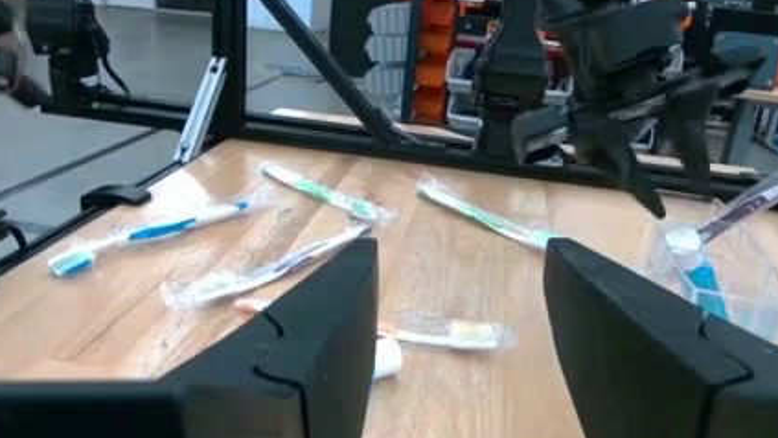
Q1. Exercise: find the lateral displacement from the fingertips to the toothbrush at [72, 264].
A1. Best guess: 260 mm left.

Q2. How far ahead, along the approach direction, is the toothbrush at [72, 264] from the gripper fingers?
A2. The toothbrush at [72, 264]: 291 mm.

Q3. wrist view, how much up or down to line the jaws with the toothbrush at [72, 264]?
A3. I'd say 173 mm down.

